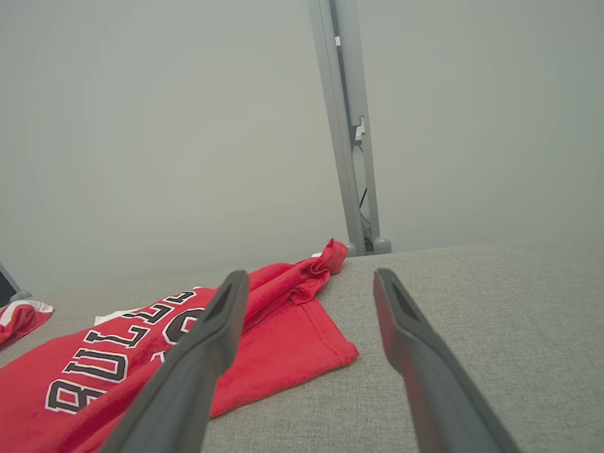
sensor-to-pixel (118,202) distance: 72 centimetres
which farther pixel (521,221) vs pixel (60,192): Pixel (60,192)
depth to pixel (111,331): 29 centimetres
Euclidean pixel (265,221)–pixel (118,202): 34 centimetres
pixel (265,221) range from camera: 69 centimetres
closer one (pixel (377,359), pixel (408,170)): Pixel (377,359)
